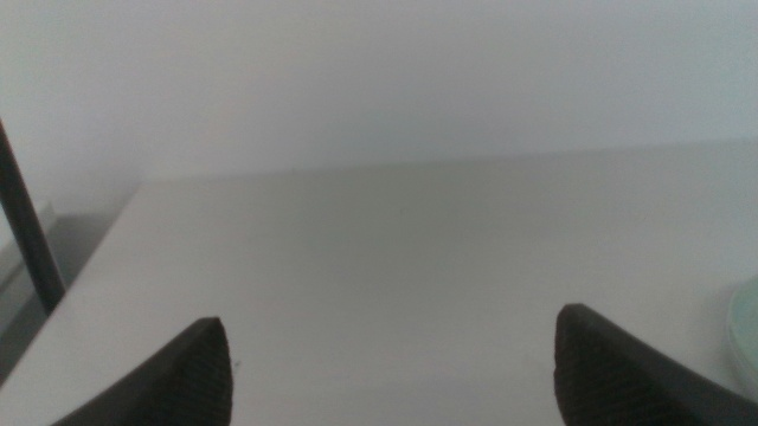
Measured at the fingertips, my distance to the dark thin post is 0.398 m.
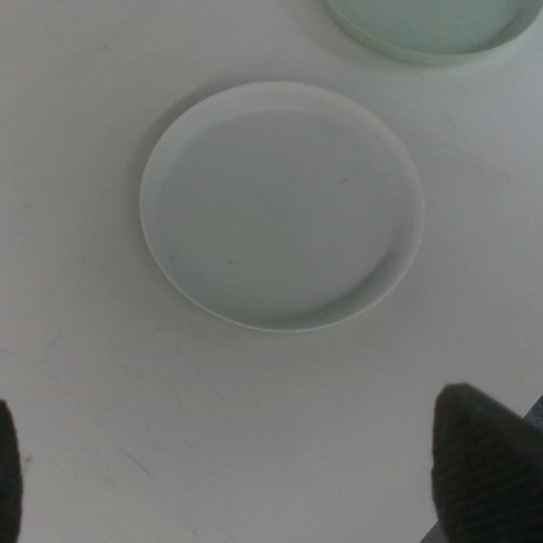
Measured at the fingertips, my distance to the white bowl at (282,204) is 0.364 m.
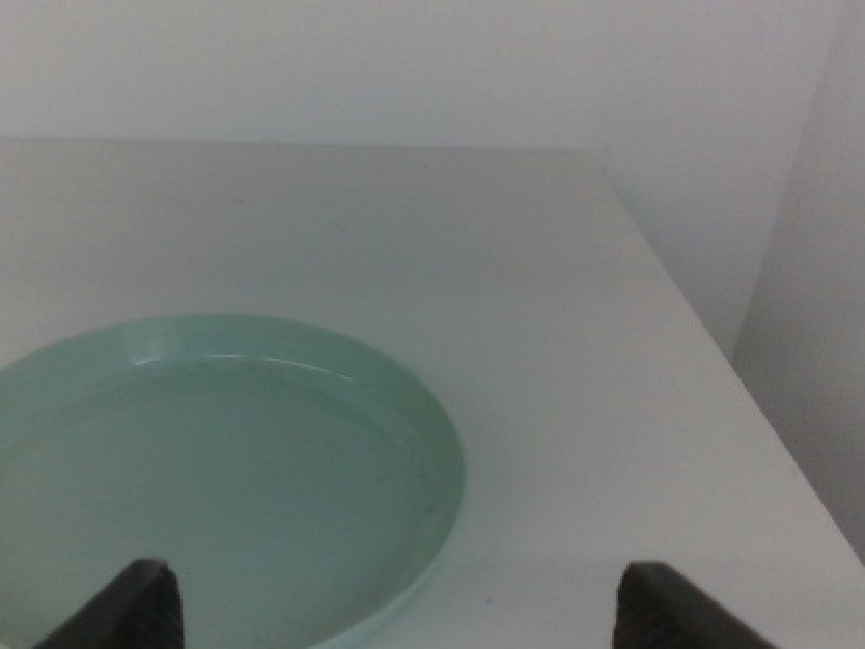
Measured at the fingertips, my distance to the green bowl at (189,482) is 0.230 m.
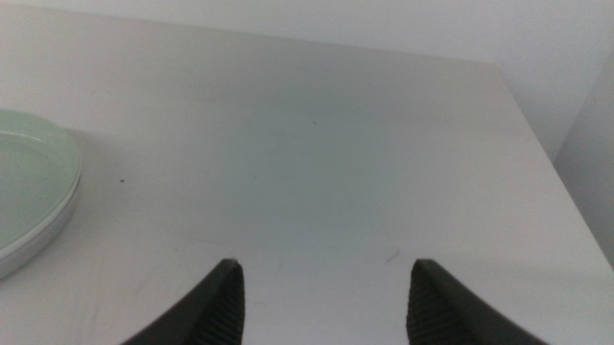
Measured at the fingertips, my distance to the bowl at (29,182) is 0.284 m.
